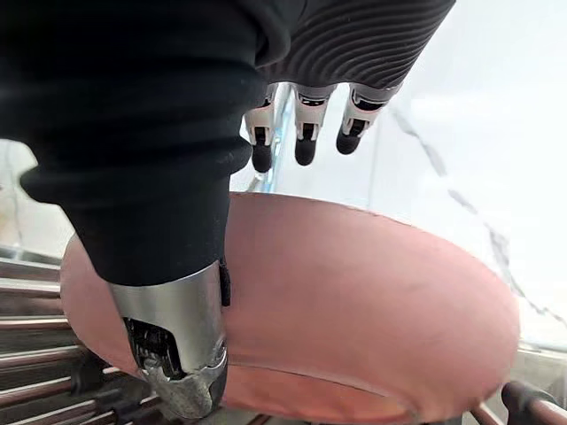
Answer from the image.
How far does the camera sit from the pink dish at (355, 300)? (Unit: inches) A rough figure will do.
Approx. 3 in

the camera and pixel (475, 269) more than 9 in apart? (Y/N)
N

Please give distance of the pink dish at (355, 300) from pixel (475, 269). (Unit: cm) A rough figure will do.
Approx. 5 cm

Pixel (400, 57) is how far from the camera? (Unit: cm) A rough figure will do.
Approx. 7 cm

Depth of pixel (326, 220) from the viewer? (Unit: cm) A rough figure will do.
Approx. 9 cm

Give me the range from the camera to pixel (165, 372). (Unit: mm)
Approx. 70 mm

